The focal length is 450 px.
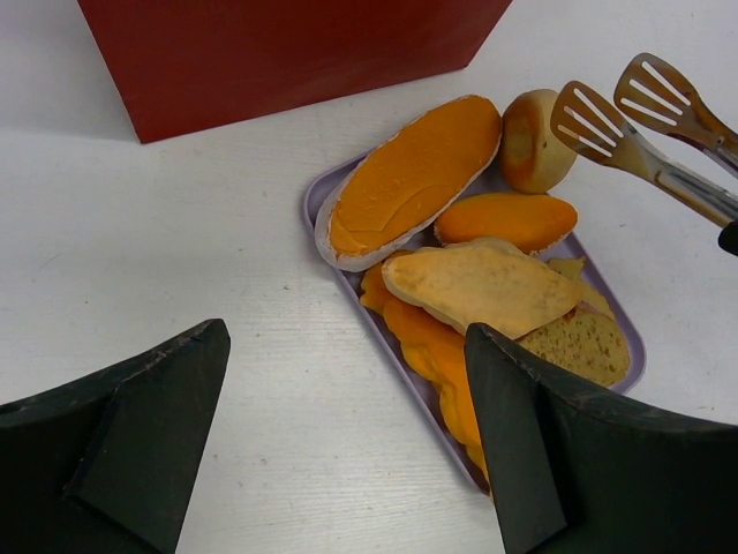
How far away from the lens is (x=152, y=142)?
1.184ft

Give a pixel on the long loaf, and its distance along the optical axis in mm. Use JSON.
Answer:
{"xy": [409, 173], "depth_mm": 359}

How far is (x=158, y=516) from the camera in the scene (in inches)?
3.97

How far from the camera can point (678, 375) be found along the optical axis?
1.457 feet

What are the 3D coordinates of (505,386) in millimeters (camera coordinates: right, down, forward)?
(34, 25, 106)

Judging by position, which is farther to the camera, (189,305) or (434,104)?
(434,104)

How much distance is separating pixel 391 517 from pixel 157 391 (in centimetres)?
30.3

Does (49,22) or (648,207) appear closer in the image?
(49,22)

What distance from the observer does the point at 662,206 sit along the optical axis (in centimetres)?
48.5

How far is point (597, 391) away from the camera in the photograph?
0.287 feet

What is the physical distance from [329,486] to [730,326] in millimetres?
448

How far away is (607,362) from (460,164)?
201 millimetres

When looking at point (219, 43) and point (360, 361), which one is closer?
point (219, 43)

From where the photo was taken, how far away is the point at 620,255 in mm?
456

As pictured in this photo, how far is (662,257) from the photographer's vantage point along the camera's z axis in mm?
470

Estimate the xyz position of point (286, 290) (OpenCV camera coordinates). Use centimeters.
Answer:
(-5.9, 0.7, 36.4)

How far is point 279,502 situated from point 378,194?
0.791 ft

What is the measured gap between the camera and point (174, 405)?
10.9 cm
